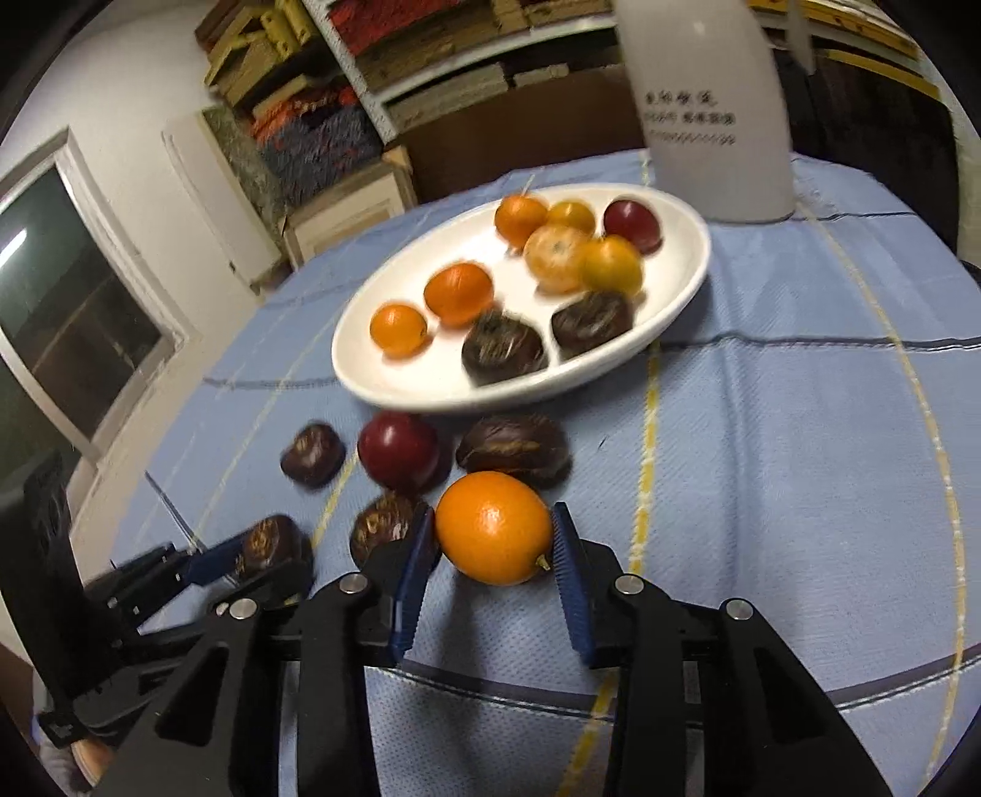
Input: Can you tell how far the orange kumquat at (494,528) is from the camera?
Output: ~0.112 metres
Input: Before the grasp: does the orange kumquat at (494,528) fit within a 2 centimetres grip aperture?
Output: No
